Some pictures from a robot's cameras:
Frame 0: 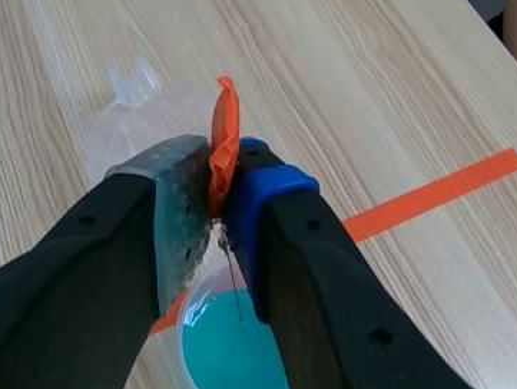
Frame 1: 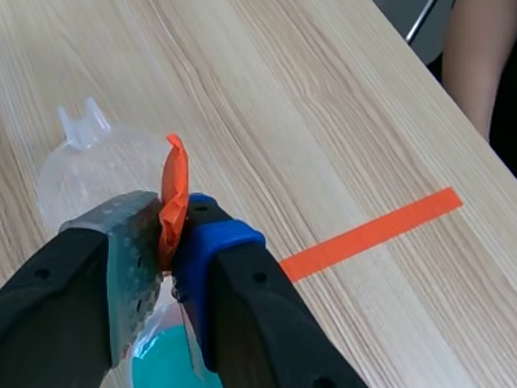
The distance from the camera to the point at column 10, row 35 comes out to 49.8 centimetres.
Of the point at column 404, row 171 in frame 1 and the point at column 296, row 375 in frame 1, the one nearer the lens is the point at column 296, row 375 in frame 1.
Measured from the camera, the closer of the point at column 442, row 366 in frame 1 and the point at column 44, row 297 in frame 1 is the point at column 44, row 297 in frame 1.
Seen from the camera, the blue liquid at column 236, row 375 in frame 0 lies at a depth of 37.8 centimetres.
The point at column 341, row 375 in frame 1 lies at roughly 6.9 centimetres from the camera.
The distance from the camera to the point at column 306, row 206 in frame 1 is 46.4 centimetres.
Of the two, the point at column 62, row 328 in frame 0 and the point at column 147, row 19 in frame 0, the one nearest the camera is the point at column 62, row 328 in frame 0.
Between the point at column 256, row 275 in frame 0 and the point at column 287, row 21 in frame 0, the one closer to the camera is the point at column 256, row 275 in frame 0.
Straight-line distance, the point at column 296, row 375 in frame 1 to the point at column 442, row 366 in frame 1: 39.0 centimetres.
